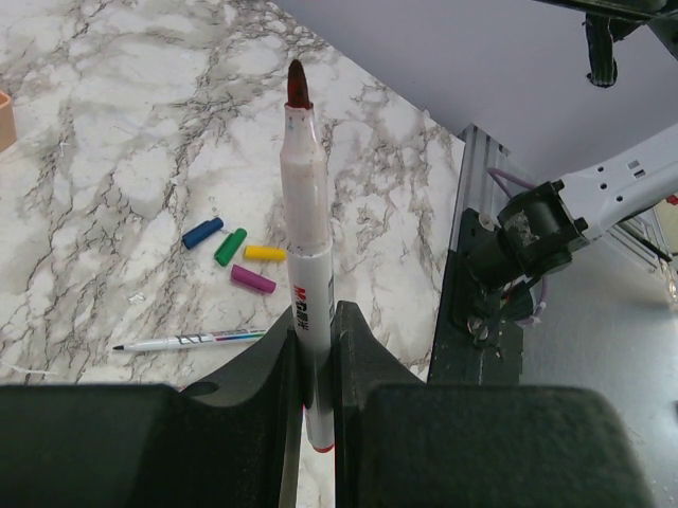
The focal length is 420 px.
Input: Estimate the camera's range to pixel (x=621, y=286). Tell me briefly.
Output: The camera is separated from pixel (x=621, y=286) by 0.725 meters.
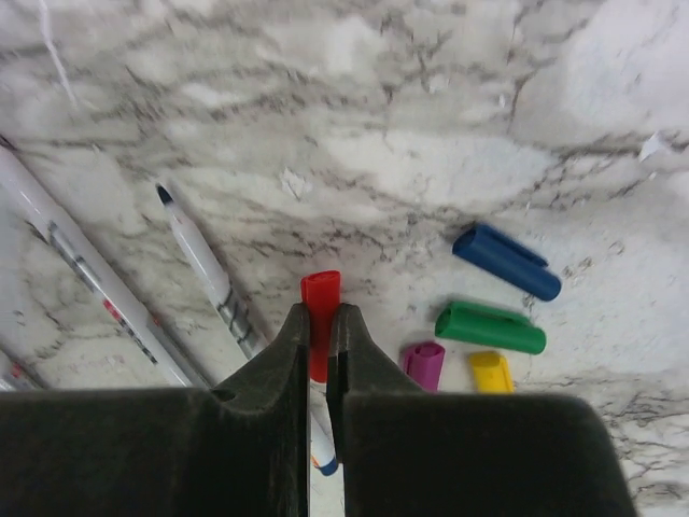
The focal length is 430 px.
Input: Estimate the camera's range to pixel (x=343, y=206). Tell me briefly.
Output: The camera is separated from pixel (x=343, y=206) by 0.146 meters.
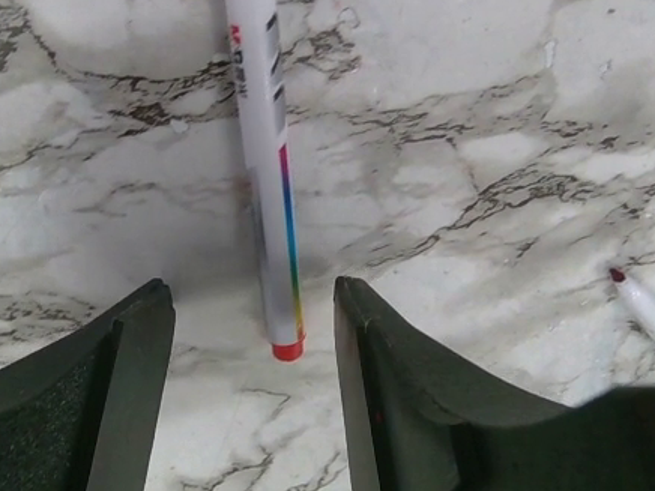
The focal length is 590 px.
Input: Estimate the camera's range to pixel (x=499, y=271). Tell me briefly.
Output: The camera is separated from pixel (x=499, y=271) by 0.177 meters.
